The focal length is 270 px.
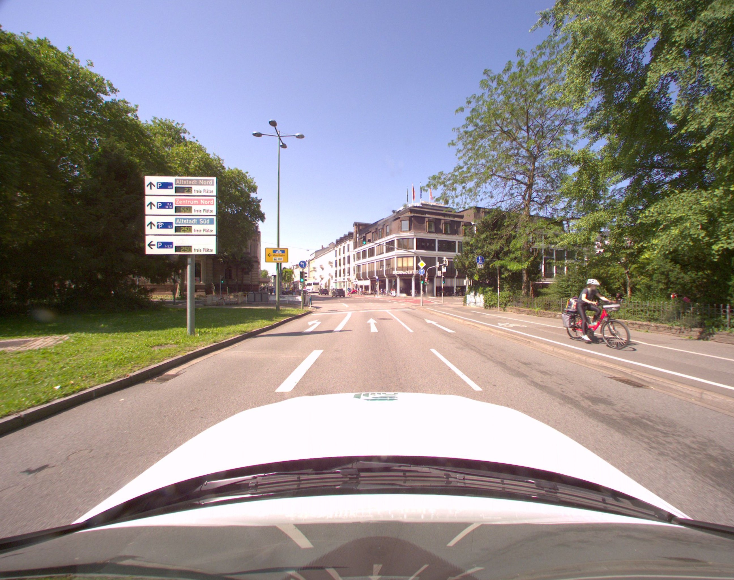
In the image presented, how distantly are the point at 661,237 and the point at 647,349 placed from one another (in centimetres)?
269

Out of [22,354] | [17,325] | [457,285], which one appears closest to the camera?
[22,354]

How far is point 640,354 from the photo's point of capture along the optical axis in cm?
601

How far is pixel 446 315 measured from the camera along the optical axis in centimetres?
1614

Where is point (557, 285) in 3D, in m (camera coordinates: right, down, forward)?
(9.22, -0.15, 13.67)

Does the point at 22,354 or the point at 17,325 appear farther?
the point at 17,325

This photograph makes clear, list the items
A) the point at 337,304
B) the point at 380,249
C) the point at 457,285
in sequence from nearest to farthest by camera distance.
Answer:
the point at 337,304 < the point at 457,285 < the point at 380,249

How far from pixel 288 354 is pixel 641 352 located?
8.19m

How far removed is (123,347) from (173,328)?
3.47 meters

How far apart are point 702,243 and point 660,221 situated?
3.57 feet

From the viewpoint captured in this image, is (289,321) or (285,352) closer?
(285,352)

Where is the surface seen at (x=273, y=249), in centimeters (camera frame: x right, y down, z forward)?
(-678, -261, 1879)

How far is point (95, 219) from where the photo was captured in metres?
12.9

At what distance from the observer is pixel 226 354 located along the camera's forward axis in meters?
6.76

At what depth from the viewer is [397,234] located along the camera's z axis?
4973cm

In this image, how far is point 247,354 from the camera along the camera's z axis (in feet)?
22.0

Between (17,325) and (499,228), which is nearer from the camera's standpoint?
(17,325)

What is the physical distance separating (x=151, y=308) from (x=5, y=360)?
13.4 metres

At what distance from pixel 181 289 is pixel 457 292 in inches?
1853

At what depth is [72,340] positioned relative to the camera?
6.70m

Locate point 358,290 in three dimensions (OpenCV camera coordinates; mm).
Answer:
(-3029, 451, 60837)

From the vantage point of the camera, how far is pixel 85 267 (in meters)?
11.9

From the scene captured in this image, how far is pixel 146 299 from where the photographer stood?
1714 cm
